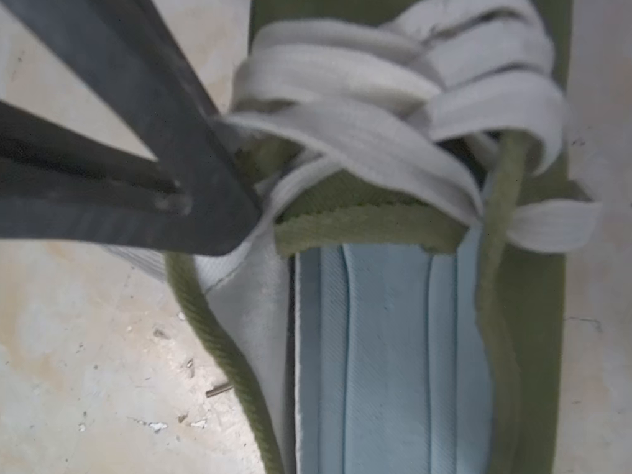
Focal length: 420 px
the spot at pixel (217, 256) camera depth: 10.1 centimeters.
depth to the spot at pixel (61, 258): 20.6 centimeters.
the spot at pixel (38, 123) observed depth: 8.4 centimeters.
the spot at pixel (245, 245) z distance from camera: 9.8 centimeters.
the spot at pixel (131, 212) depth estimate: 7.8 centimeters.
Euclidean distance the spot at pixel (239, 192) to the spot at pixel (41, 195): 3.4 centimeters.
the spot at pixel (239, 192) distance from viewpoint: 8.7 centimeters.
